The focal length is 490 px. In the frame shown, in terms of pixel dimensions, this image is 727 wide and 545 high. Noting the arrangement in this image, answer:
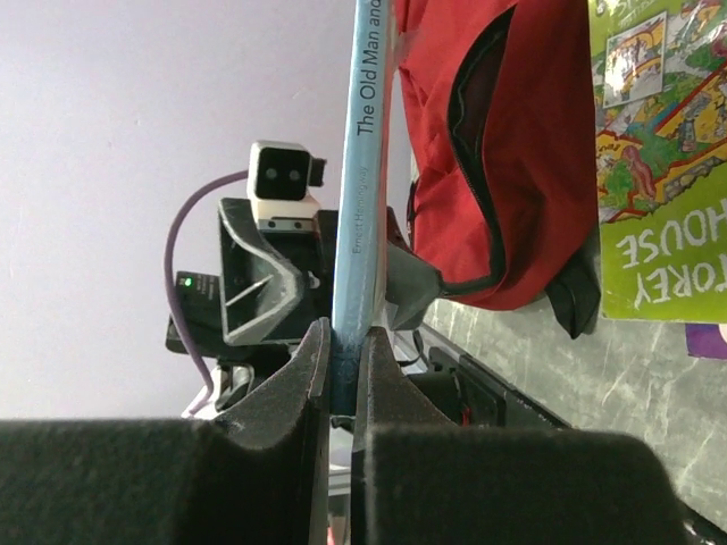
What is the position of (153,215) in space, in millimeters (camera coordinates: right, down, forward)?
(-321, -88, 757)

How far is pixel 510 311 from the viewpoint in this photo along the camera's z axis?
47.5cm

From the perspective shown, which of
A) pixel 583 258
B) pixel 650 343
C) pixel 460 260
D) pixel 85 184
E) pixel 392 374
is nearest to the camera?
pixel 392 374

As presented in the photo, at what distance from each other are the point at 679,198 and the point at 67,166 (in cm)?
77.6

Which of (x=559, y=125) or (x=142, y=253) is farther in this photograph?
(x=142, y=253)

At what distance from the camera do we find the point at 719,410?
0.255 m

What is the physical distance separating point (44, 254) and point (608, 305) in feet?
2.530

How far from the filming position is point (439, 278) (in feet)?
0.951

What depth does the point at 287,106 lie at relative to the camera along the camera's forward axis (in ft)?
2.555

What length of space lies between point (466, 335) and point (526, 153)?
30.8 centimetres

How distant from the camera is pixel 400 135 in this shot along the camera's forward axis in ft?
2.682

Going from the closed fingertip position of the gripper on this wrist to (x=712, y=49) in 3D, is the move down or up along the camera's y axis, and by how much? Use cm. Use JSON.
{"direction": "up", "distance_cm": 11.5}

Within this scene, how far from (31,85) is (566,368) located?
2.582 feet

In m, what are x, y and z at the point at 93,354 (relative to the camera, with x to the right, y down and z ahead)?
(-0.418, 0.128, 0.767)

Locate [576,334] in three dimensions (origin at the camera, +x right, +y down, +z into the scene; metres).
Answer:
(0.159, 0.046, 0.365)

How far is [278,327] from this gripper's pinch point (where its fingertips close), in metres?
0.163

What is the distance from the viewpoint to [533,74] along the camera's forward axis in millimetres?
296

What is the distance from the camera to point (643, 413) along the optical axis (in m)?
0.308

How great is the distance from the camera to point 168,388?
31.28 inches

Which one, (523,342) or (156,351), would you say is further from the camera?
(156,351)

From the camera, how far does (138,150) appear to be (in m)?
0.741

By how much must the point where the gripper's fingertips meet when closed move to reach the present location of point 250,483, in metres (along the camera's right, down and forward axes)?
(-0.007, 0.001, -0.105)

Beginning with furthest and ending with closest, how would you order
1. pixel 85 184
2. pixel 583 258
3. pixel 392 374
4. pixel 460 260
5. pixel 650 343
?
pixel 85 184
pixel 460 260
pixel 583 258
pixel 650 343
pixel 392 374

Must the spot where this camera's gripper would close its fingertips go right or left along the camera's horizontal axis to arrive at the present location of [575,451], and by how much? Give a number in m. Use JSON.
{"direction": "right", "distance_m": 0.017}

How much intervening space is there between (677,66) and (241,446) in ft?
0.878

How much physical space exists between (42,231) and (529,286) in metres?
0.702

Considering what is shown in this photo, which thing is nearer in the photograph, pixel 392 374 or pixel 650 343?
pixel 392 374
